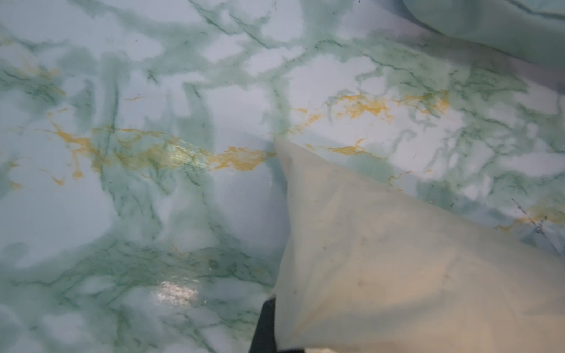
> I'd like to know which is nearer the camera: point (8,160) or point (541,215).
Point (8,160)
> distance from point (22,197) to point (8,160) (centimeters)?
Around 1.7 cm
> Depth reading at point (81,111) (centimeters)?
Around 10.7 cm
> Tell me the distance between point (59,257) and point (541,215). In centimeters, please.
Around 25.2 cm
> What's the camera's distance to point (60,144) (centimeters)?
Around 10.6 cm
